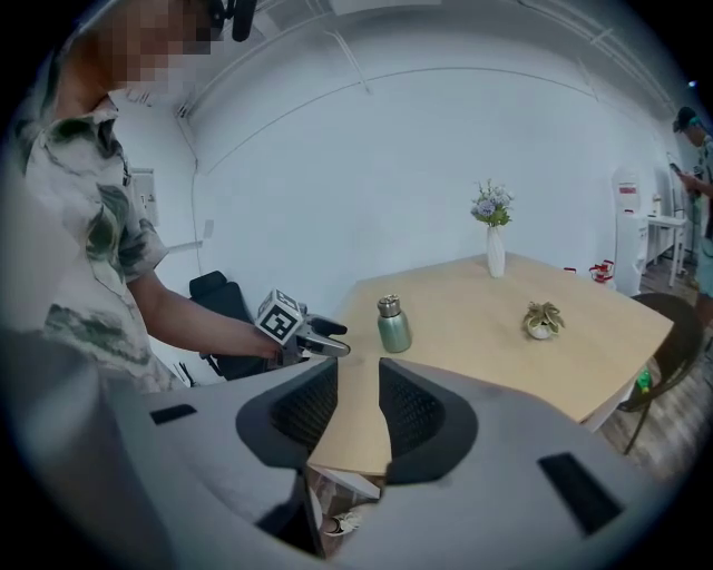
1. Depth of the spot at (448, 336) from the viewer? (in cm) A rough figure will do. Format: JSON
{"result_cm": 41}
2. How far away from the viewer does the spot at (276, 143) sit? (in cm) A rough figure will do. Format: JSON
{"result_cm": 106}
3. ok so the spot at (341, 360) and the spot at (223, 256), which one is further away from the camera in this shot
Format: JSON
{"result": "spot at (223, 256)"}
4. Which would the camera see as farther away: the spot at (436, 175) or the spot at (255, 307)? Format: JSON
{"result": "spot at (255, 307)"}
5. distance the spot at (255, 307) and the spot at (223, 256)
(in cm) A rough figure will do. Format: JSON
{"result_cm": 62}
6. What is the distance between the camera and the spot at (248, 302)? (in cm) A rough figure will do. Format: JSON
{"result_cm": 152}
